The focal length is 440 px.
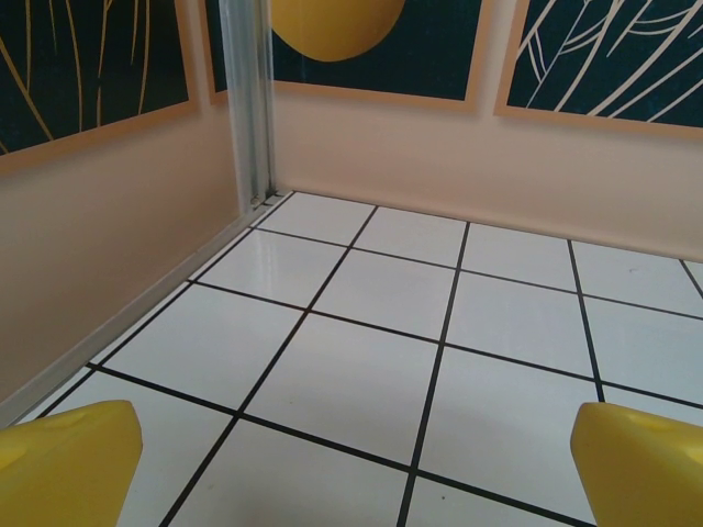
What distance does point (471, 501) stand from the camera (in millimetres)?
206

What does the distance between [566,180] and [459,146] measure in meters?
0.116

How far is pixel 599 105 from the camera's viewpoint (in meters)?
0.411

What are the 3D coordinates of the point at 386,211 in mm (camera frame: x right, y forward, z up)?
(40, 474, 59)

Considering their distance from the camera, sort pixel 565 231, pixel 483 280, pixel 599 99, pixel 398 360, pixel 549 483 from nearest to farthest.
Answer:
1. pixel 549 483
2. pixel 398 360
3. pixel 483 280
4. pixel 599 99
5. pixel 565 231

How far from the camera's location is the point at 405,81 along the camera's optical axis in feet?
1.496

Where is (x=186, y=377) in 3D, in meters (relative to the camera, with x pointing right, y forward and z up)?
(-0.100, 0.265, -0.068)

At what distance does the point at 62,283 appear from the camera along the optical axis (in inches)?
12.31

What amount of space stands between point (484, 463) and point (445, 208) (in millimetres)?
338

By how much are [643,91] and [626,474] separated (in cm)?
43.3

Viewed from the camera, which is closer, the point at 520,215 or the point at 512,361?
the point at 512,361

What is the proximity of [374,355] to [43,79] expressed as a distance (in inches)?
11.23

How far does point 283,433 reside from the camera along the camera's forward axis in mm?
234

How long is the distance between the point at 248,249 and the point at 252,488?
0.748ft

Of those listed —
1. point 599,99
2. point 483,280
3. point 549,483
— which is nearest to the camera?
point 549,483

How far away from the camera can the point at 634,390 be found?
0.269 m

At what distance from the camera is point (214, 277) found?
0.357m

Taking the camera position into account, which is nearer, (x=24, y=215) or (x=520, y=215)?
(x=24, y=215)

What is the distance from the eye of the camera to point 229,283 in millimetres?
349

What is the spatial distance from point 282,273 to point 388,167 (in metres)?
0.215

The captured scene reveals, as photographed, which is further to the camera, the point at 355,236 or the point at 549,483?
the point at 355,236

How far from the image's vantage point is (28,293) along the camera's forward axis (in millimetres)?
290

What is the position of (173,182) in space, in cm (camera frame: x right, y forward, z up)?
(-17.0, 41.6, 8.0)
